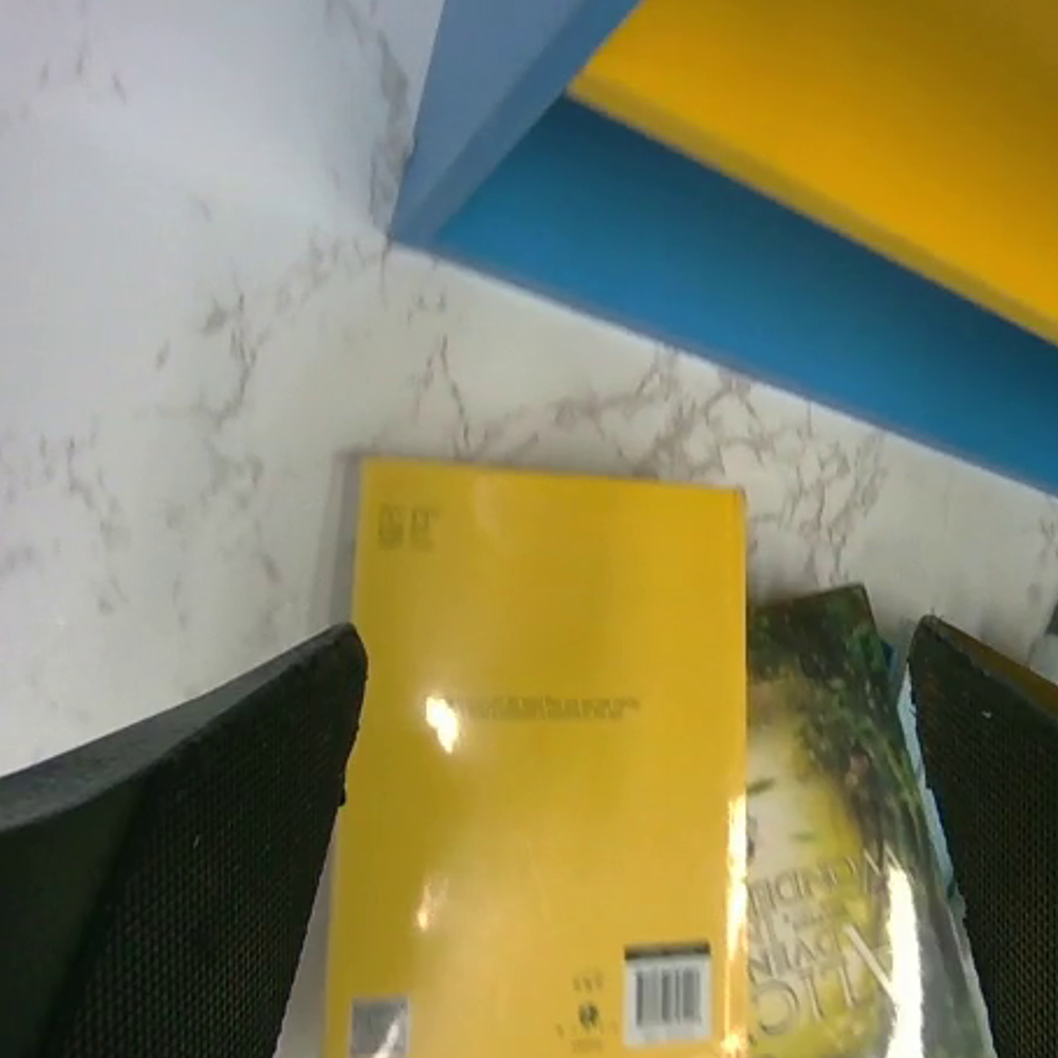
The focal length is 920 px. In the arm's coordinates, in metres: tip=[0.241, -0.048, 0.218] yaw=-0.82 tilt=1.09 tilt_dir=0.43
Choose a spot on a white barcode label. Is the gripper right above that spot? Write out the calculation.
White barcode label: at (665, 984)
Where the gripper would land: (330, 631)
Error right in the image ≈ 0.108 m
Error up in the image ≈ -0.126 m
Image right, in the arm's axes = (cos(yaw), sin(yaw)) = (cos(-0.82), sin(-0.82)) = (0.682, -0.731)
Image up, in the arm's axes = (-sin(yaw), cos(yaw)) = (0.731, 0.682)
Move = error right * image right + error up * image up = 0.108 * (0.682, -0.731) + (-0.126) * (0.731, 0.682) = (-0.018, -0.165) m
New position = tip + move = (0.241, -0.048) + (-0.018, -0.165) = (0.223, -0.213) m
Distance to move = sqrt((-0.018)^2 + (-0.165)^2) = 0.166 m
Lined up (within 0.02 m)? 0.166 >= 0.02, so no
